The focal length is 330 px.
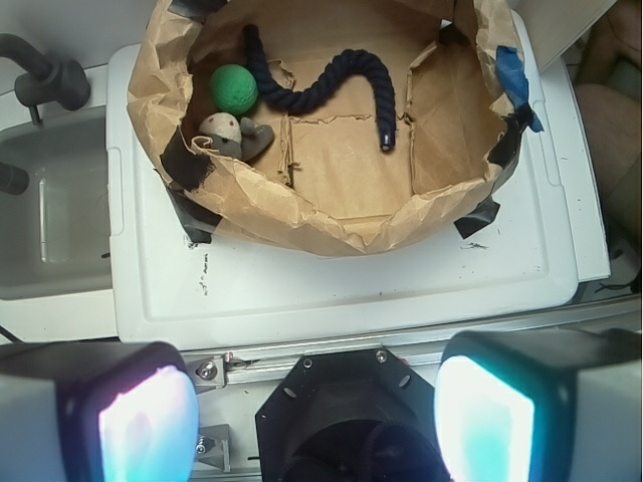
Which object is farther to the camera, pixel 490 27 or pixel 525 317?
pixel 525 317

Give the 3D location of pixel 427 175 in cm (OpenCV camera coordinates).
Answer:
(10.6, -6.1, 28.5)

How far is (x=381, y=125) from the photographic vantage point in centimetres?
29.0

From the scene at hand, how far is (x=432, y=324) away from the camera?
0.28 metres

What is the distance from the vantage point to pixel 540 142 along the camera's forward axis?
29.3 centimetres

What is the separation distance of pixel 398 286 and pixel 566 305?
0.16 meters

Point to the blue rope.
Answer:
(332, 84)

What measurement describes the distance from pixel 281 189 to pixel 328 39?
22.0cm

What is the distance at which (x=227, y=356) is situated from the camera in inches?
11.35

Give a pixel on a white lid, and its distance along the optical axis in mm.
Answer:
[332,281], 290 mm

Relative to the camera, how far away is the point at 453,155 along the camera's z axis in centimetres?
28.7

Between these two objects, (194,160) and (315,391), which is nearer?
(194,160)

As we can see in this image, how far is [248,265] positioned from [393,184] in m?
0.15

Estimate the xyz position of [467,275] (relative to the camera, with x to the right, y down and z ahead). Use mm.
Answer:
(141, 26, 286)

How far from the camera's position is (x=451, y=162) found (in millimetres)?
286

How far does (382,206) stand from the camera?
0.29 metres

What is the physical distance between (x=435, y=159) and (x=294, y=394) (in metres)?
0.23

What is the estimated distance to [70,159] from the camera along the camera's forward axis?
33.9 centimetres
